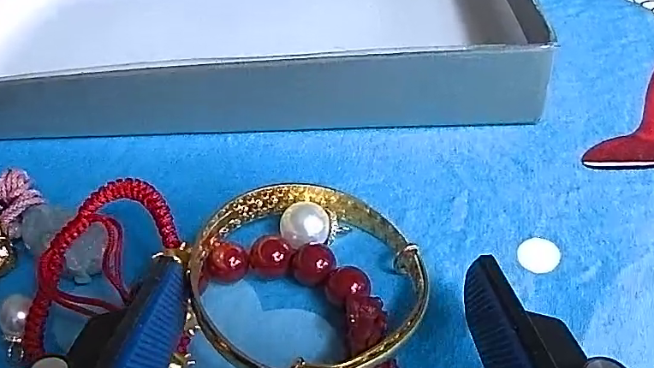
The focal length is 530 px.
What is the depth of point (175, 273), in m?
0.11
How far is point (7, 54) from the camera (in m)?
0.26
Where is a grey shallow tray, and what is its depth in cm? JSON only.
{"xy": [133, 41], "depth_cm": 24.8}
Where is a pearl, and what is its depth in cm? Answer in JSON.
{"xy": [304, 222], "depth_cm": 14.2}
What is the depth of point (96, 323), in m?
0.09
